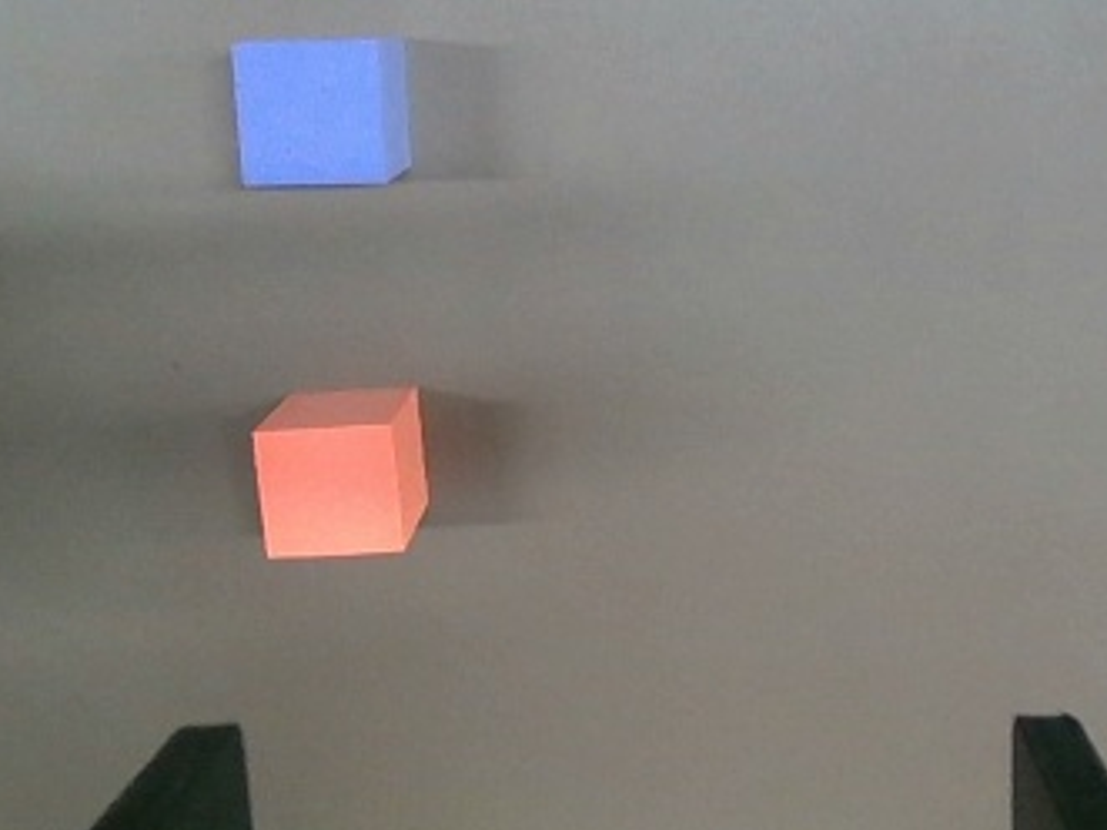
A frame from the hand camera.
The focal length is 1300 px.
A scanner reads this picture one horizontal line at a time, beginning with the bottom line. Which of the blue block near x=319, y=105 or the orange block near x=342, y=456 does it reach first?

the orange block

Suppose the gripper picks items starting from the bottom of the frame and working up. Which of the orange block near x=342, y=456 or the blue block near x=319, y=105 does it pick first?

the orange block

